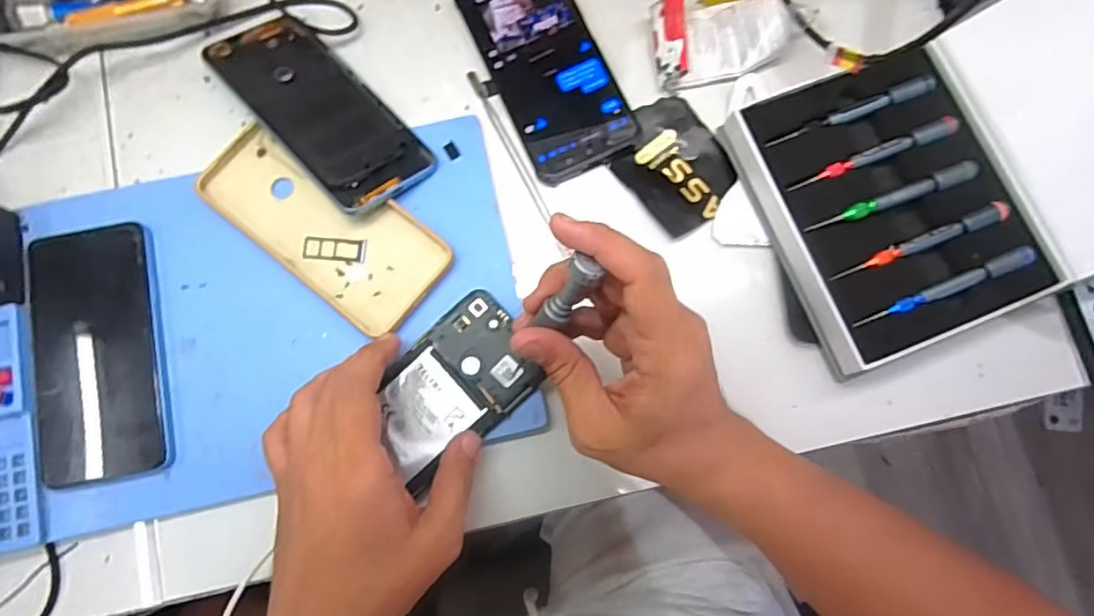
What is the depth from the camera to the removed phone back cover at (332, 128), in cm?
40.0
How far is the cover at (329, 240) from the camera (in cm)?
39.0
